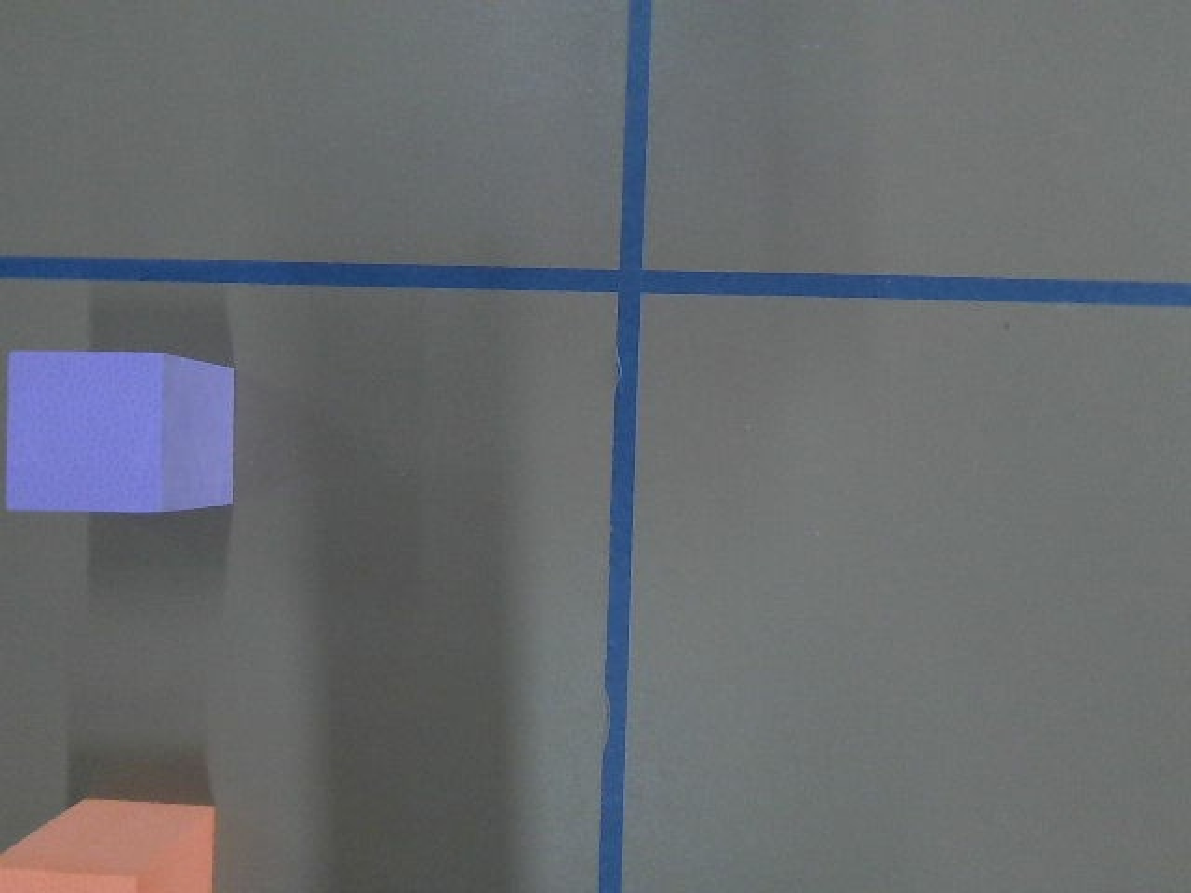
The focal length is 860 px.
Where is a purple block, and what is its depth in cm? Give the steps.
Position in the image: (116, 432)
Endpoints: (120, 352), (120, 512)
Apparent span = 512 − 352 = 160 px
Real span ≈ 6.0 cm
Distance = focal length × real span / apparent span = 860 × 6.0 / 160 = 32.2 cm
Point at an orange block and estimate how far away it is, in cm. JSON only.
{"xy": [112, 849], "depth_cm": 34.4}
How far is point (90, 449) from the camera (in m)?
0.324
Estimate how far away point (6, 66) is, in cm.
38.6
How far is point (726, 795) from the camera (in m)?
0.380
